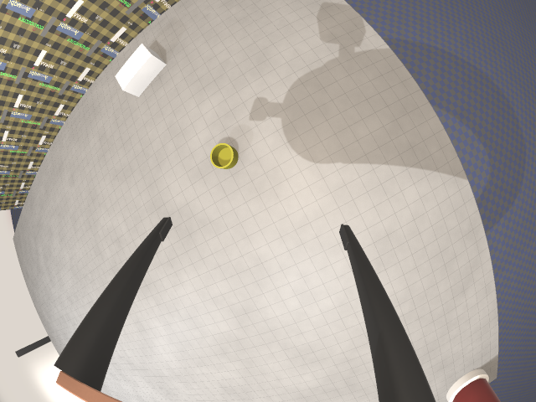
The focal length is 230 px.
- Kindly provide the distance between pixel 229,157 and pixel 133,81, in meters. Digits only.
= 0.214
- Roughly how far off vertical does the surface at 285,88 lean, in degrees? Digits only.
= 90
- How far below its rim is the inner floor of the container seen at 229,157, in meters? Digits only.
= 0.017
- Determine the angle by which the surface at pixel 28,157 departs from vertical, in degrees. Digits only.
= 0
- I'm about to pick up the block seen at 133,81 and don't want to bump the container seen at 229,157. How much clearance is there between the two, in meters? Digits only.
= 0.191
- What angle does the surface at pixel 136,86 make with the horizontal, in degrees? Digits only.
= 90
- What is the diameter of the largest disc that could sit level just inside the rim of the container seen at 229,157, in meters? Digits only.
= 0.027
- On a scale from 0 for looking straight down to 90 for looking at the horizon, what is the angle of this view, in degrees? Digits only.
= 14
